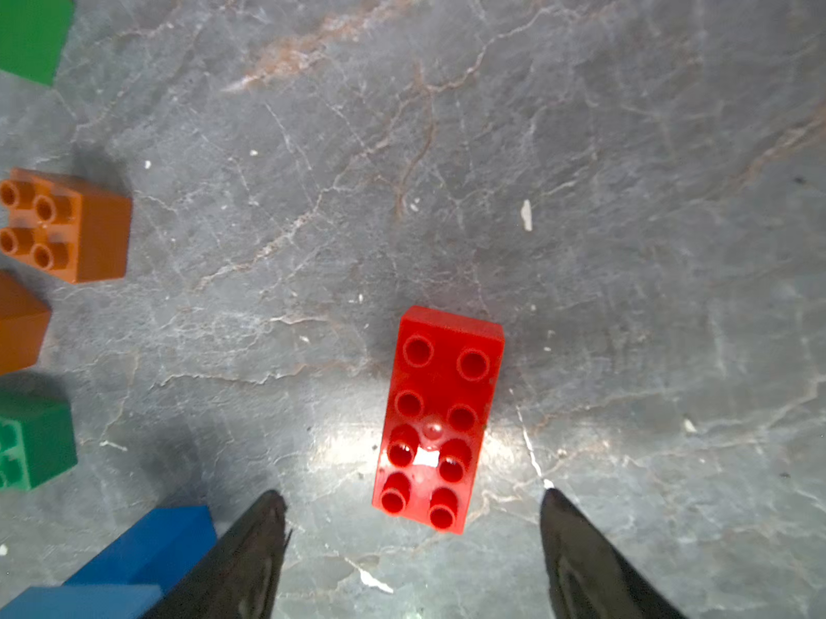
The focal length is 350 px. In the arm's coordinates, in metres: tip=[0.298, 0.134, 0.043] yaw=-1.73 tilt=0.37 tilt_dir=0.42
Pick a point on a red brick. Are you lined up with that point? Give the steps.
Red brick: pixel (437, 418)
Spot straight below the gripper: (422, 478)
Error right in the picture: about 0.005 m
Error up in the picture: about 0.020 m
Picture right, in the arm's axes = (cos(yaw), sin(yaw)) = (cos(-1.73), sin(-1.73)) = (-0.159, -0.987)
Picture up, in the arm's axes = (-sin(yaw), cos(yaw)) = (0.987, -0.159)
Move = error right * picture right + error up * picture up = 0.005 * (-0.159, -0.987) + 0.020 * (0.987, -0.159) = (0.019, -0.008) m
Goal = tip + move = (0.298, 0.134) + (0.019, -0.008) = (0.317, 0.126) m
Distance to move = sqrt(0.019^2 + (-0.008)^2) = 0.021 m
Lined up (within 0.02 m)? 0.021 >= 0.02, so no
